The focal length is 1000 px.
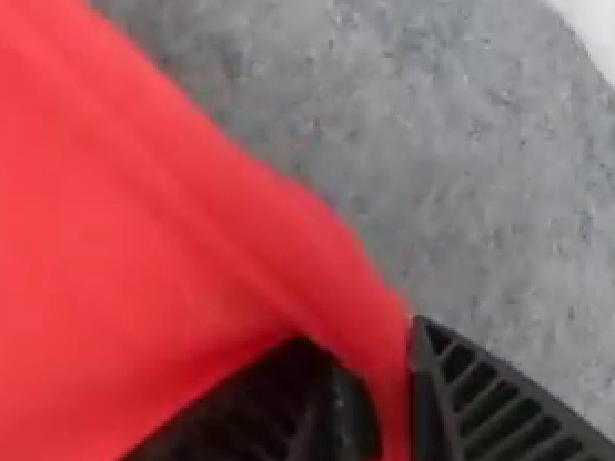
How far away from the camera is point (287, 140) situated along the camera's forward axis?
269mm

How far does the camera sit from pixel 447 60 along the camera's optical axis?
297mm

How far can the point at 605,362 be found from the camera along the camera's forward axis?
31.8cm

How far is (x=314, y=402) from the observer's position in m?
0.118

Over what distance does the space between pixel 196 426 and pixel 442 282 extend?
0.188 m

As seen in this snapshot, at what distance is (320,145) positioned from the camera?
10.78 inches

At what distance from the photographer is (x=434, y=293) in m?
0.288

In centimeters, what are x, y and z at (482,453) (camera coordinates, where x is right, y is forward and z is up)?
(1.8, 10.4, -2.3)

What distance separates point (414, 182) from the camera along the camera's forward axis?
288 millimetres

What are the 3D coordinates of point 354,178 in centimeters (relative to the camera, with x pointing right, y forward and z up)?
(1.3, 27.8, 1.4)

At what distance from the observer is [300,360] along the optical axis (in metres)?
0.125

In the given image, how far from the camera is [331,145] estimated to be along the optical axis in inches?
10.84

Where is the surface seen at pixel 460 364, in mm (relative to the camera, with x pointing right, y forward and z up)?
(19, 123, -17)

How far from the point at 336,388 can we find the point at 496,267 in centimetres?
18.2

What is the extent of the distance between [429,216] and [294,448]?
18.7 cm
